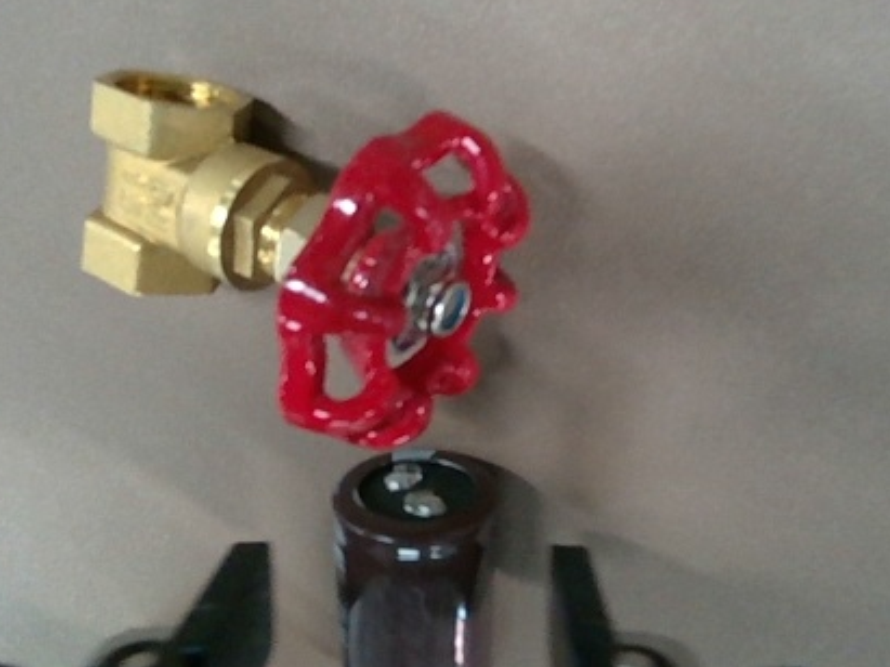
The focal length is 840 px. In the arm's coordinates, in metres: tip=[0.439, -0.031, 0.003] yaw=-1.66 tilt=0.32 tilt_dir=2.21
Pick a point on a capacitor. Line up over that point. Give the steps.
Capacitor: pixel (408, 639)
Where the gripper would land: (406, 616)
Offset right in the image ≈ 0.006 m
Offset up in the image ≈ 0.009 m (measured parallel to the ground, though from here the point appears below the landing spot)
Image right, in the arm's axes = (cos(yaw), sin(yaw)) = (cos(-1.66), sin(-1.66)) = (-0.089, -0.996)
Image up, in the arm's axes = (-sin(yaw), cos(yaw)) = (0.996, -0.089)
Move = offset right × image right + offset up × image up = 0.006 × (-0.089, -0.996) + 0.009 × (0.996, -0.089) = (0.008, -0.007) m
New position = tip + move = (0.439, -0.031) + (0.008, -0.007) = (0.447, -0.038) m
Distance to move = √(0.008² + (-0.007)²) = 0.011 m
Lined up already (within 0.02 m)? 0.011 < 0.02, so yes
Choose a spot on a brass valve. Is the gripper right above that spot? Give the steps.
Brass valve: pixel (310, 258)
Where the gripper would land: (406, 616)
Offset right in the image ≈ 0.002 m
Offset up in the image ≈ 0.081 m
Image right, in the arm's axes = (cos(yaw), sin(yaw)) = (cos(-1.66), sin(-1.66)) = (-0.089, -0.996)
Image up, in the arm's axes = (-sin(yaw), cos(yaw)) = (0.996, -0.089)
Move = offset right × image right + offset up × image up = 0.002 × (-0.089, -0.996) + 0.081 × (0.996, -0.089) = (0.080, -0.009) m
New position = tip + move = (0.439, -0.031) + (0.080, -0.009) = (0.519, -0.040) m
Distance to move = √(0.080² + (-0.009)²) = 0.081 m
Lined up (within 0.02 m)? 0.081 ≥ 0.02, so no
